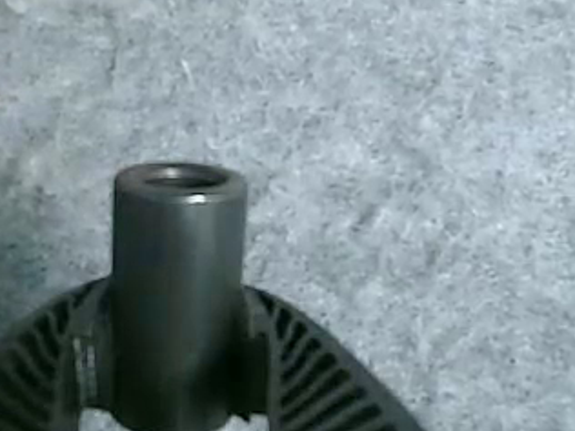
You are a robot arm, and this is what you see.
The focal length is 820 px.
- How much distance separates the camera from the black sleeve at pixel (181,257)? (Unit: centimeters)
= 11
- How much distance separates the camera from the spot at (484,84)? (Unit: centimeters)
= 25
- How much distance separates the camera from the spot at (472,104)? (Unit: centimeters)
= 24
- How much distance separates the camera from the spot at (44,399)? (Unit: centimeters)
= 10
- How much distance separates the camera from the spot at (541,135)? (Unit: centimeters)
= 24
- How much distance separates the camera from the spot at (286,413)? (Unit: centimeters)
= 10
